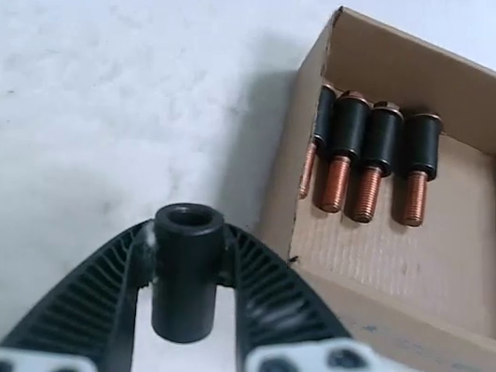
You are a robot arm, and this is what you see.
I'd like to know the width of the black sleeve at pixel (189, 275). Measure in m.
~0.019 meters
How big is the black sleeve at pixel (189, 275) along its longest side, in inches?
~1.7 inches
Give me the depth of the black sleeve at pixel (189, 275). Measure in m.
~0.122 meters
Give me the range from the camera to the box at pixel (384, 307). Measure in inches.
~6.3 inches
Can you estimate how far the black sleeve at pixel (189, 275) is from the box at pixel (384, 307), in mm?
~85 millimeters
